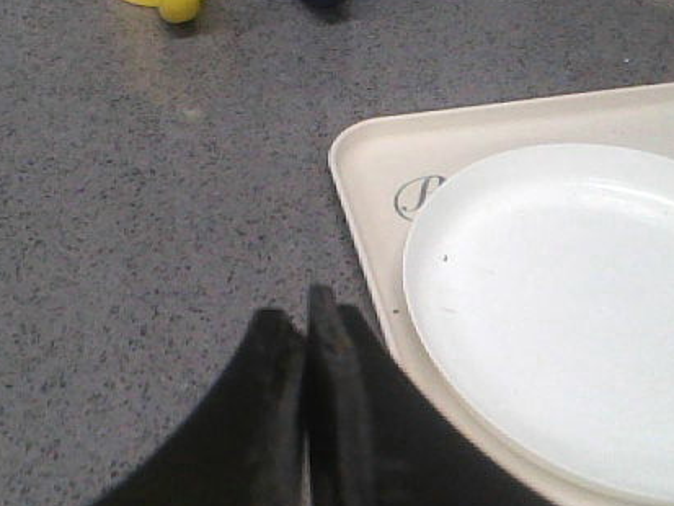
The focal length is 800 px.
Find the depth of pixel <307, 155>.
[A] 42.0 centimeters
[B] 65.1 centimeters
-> [A] 42.0 centimeters
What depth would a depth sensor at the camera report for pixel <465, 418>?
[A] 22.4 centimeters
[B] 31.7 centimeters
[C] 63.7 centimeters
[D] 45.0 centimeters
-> [B] 31.7 centimeters
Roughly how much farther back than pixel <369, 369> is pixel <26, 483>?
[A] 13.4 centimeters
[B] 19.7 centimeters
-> [B] 19.7 centimeters
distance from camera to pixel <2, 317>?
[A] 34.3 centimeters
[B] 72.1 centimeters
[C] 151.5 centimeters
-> [A] 34.3 centimeters
